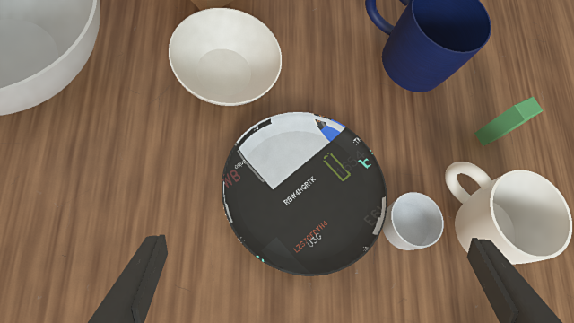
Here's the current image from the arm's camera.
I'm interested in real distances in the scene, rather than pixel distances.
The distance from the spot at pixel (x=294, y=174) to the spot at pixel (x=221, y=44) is 13.8 cm.
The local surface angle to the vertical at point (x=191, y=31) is 36 degrees.
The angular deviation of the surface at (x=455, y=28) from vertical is 3 degrees.
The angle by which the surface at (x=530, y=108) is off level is 0 degrees.
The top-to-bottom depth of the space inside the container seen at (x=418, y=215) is 2.1 cm.
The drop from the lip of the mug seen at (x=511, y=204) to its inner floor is 5.7 cm.
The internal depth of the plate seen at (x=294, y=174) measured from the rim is 1.1 cm.
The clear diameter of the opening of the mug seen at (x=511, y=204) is 6.7 cm.
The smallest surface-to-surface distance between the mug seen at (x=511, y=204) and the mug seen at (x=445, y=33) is 8.5 cm.
